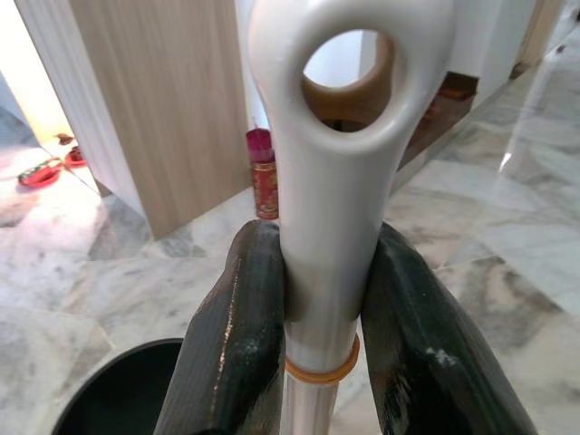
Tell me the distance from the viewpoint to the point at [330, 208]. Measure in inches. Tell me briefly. Around 2.6 in.
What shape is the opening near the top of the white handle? Oval, nearly round
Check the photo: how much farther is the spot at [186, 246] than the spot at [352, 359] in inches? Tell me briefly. It's 43.1 in farther away.
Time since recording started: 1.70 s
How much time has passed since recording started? 1.70 s have passed since recording started.
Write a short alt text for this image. A gripper holding a white handle upright over a marble-patterned floor.
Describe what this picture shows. Two dark gripper fingers hold a white handle with a hole near its top, above a glossy marble-patterned floor with a wood-grain panel and a red cylindrical item in the background.
